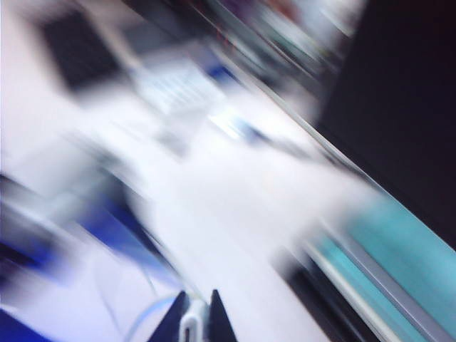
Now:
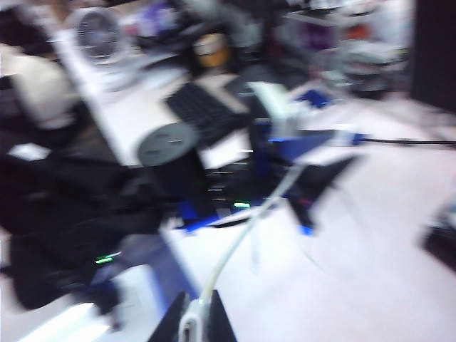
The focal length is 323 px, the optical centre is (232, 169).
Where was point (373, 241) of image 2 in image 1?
[232, 257]
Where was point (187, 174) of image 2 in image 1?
moved
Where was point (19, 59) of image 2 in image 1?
out of view
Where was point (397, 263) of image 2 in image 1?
[250, 286]
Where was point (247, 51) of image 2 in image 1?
out of view
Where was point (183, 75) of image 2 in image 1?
out of view
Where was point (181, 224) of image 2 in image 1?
moved
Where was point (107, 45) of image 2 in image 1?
out of view
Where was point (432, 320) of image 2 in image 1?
out of view
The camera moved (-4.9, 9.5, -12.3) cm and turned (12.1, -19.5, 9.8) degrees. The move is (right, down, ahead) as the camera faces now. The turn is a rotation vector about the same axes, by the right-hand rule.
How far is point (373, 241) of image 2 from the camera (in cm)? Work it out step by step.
Same point in image 1: (232, 257)
Lens distortion: small
With the camera's turn undone = (232, 257) rotated by (-12.1, 19.5, -9.8) degrees = (376, 334)
Disparity in y = 334 - 241 = 93 px
Pixels from centre = 334 - 169 = 165 px
Depth = (focal length * move down - pixels from centre * move ahead) / disparity = (323 * 9.5 - 165 * (-12.3)) / 93 = (3068.5 - (-2029.5)) / 93 = 5098 / 93 = 54.8 cm
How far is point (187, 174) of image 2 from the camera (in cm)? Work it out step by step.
Same point in image 1: it moved, so can't triangulate
Depth by eye: about 29.1 cm
